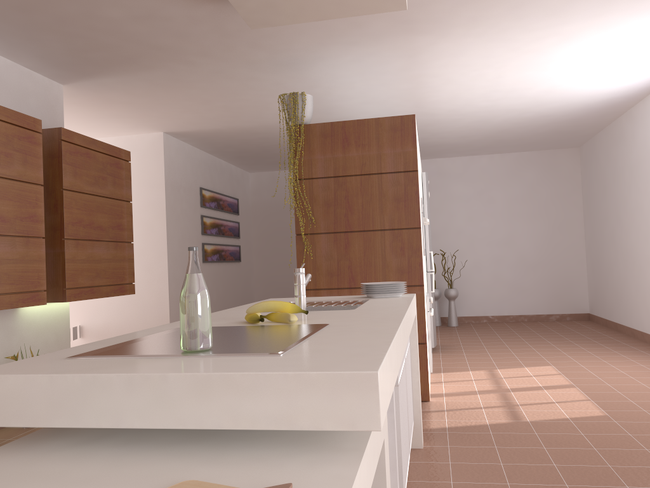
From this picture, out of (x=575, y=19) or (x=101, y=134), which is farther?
(x=101, y=134)

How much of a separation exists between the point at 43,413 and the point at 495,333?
6664mm

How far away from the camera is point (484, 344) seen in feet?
20.6

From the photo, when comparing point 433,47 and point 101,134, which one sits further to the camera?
point 101,134

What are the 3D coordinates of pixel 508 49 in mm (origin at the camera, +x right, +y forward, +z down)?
(1349, 4147, -1433)

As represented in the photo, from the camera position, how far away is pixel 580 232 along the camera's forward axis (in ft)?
26.7

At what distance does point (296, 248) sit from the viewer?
4081 mm

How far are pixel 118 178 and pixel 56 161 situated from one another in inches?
27.5

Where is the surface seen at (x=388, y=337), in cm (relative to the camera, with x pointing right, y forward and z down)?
(15, 135, 23)

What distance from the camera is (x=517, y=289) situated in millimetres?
8291

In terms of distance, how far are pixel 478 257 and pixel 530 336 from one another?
6.23ft

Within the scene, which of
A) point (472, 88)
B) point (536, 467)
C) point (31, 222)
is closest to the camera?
point (536, 467)

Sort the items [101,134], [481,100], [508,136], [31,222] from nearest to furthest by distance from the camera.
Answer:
[31,222] → [481,100] → [101,134] → [508,136]

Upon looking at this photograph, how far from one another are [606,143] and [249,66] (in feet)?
15.9

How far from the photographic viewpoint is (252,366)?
41.0 inches

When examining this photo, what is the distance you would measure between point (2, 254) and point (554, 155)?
7343mm

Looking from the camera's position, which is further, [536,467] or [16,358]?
[16,358]

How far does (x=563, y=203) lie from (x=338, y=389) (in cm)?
806

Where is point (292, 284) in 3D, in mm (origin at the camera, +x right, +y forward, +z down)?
(-519, 8930, 650)

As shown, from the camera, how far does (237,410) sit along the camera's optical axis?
0.99 meters

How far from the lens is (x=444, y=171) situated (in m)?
8.53

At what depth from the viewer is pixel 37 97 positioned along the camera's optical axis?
4193mm

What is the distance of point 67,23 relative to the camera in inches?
134
